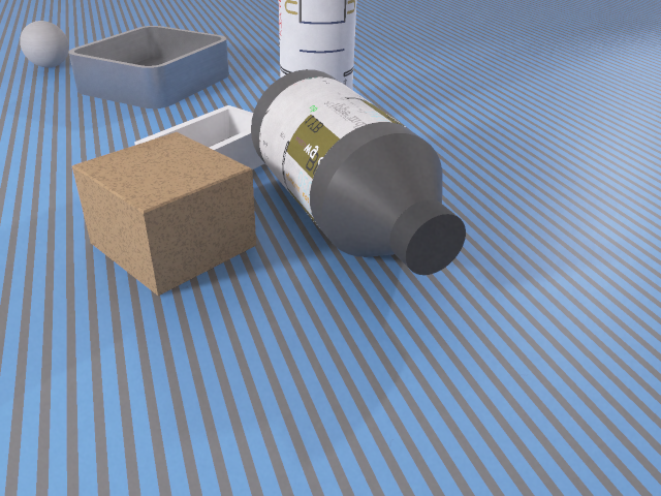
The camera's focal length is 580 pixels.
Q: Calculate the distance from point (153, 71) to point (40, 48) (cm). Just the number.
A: 14.3
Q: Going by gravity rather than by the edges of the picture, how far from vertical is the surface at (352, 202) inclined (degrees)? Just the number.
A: 17
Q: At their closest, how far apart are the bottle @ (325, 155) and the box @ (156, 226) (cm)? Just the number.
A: 2.2
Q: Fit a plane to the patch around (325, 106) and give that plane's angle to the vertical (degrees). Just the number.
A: 71
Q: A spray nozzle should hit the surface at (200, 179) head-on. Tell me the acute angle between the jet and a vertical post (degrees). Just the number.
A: 0
